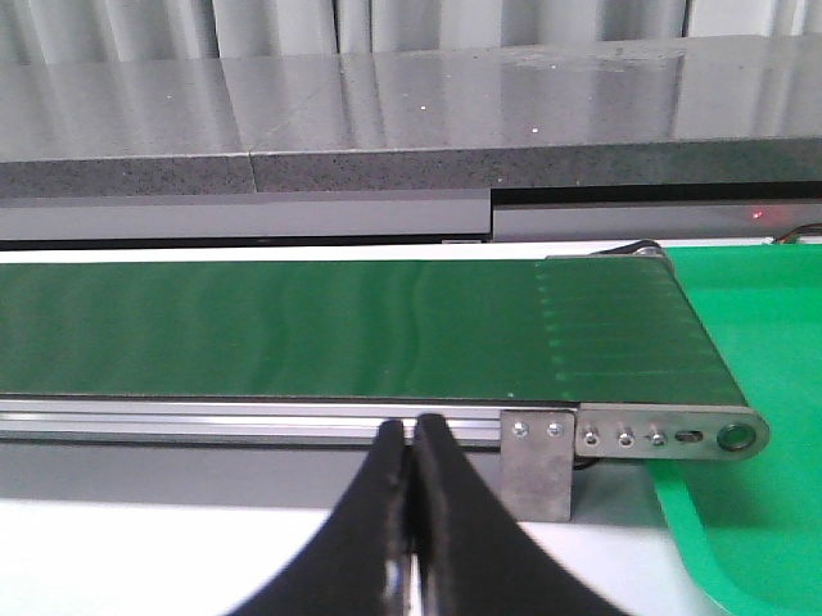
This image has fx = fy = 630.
1. Compute the distance along the gripper's forward axis from the finger tips to the green tray at pixel <746, 519>. Answer in mm.
144
2. How far do the fingertips need to slide left or right to match up with the green tray at pixel <746, 519>? Answer in mm. Use signs: + is left.
-159
3. Vertically, in the gripper's view, how far is the green tray at pixel <746, 519> from the jaws' center line? Answer in mm. Positive means down.
+135
